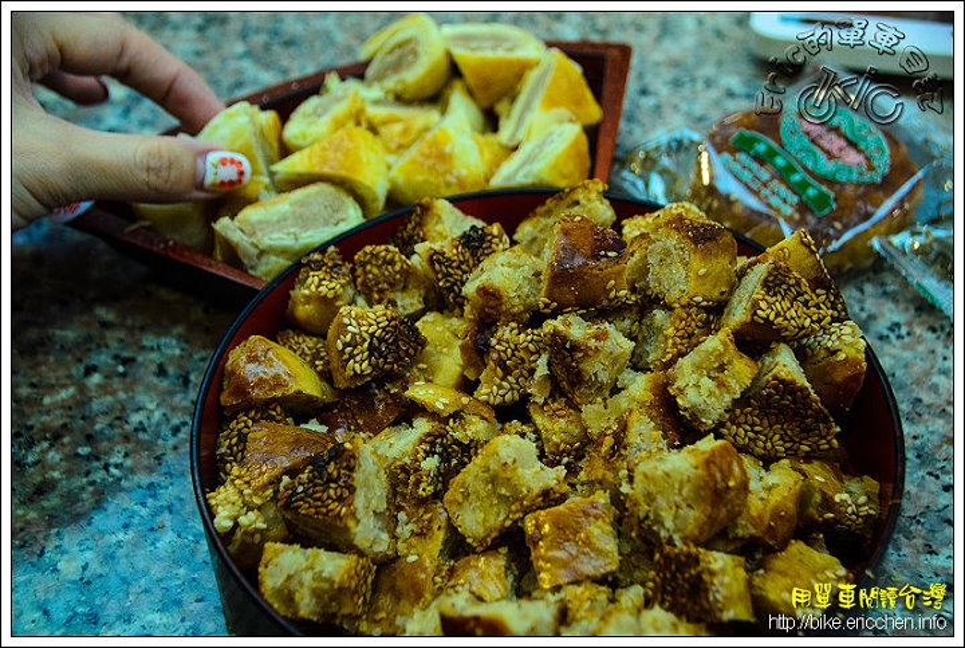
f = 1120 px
[INFO] physical length of the cubed pastry piece @ x=286, y=227: 5.4 centimeters.
[INFO] true length of the yellow pastry piece @ x=341, y=167: 4.4 centimeters.
[INFO] the clear plastic wrapper distance from lens: 45.4 centimeters.
